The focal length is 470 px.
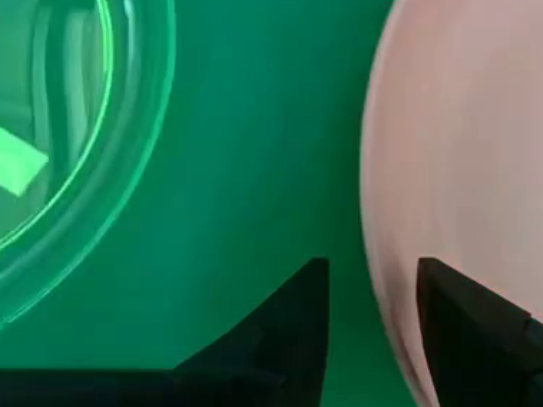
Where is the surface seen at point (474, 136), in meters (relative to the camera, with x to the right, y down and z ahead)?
(0.057, -0.019, 0.124)

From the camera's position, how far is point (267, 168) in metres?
0.125

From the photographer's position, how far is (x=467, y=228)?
12.3 cm

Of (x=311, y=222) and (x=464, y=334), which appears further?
(x=311, y=222)

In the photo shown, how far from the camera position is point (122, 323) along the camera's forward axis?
12.1 cm

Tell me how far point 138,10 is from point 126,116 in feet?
0.094

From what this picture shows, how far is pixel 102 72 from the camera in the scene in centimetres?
12.5

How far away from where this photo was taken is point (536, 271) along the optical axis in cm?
12.3

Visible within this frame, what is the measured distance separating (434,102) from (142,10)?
0.082 m

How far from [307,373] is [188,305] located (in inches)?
2.15

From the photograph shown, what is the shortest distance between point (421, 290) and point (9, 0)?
124 mm

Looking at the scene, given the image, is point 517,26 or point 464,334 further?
point 517,26

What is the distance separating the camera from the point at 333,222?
0.125m

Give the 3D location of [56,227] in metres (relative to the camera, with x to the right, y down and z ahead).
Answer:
(-0.053, 0.006, 0.122)

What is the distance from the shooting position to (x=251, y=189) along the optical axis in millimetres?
124

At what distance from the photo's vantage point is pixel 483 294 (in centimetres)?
8.1

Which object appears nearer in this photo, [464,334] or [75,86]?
[464,334]

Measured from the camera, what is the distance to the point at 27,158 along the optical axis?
0.123m

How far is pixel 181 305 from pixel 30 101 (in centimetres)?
6.4

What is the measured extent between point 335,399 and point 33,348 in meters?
0.076

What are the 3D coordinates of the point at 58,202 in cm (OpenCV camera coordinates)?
(-5.2, 0.0, 12.2)
